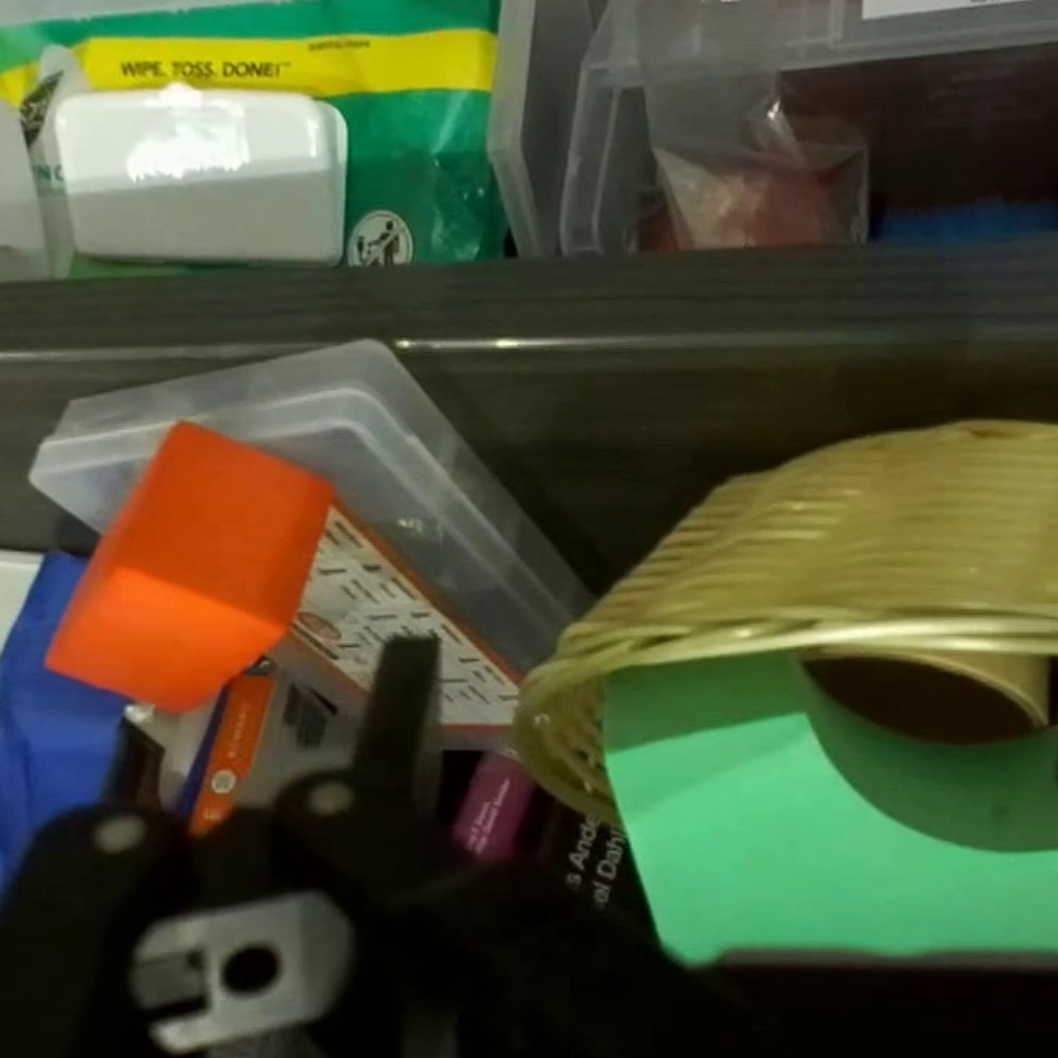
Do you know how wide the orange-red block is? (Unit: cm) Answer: 3.9
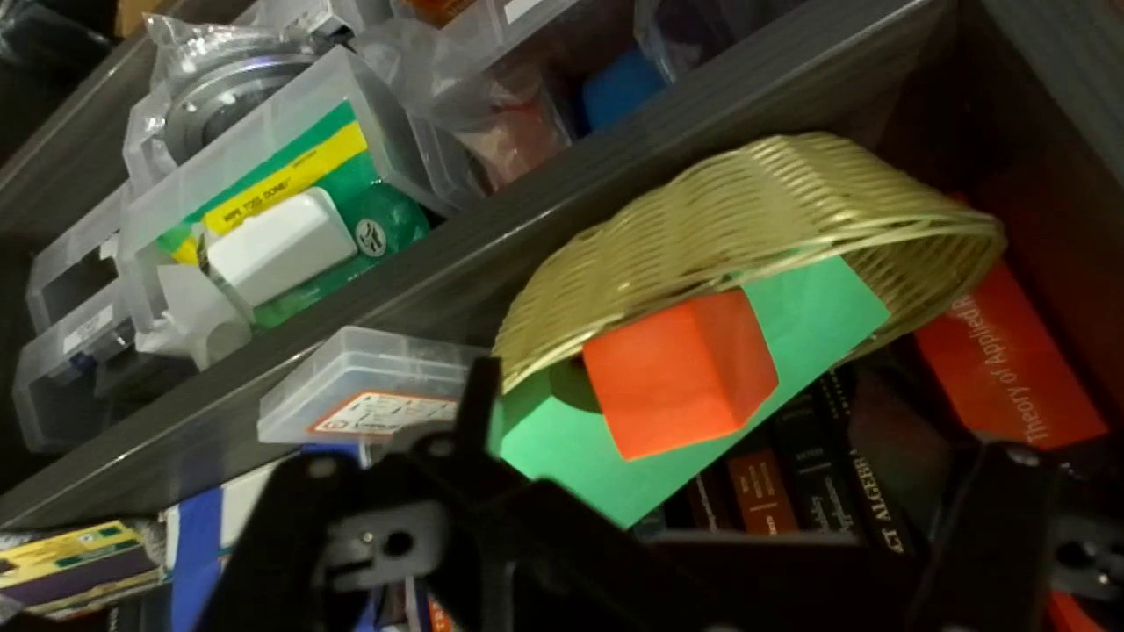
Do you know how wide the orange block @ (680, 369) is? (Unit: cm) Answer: 3.7
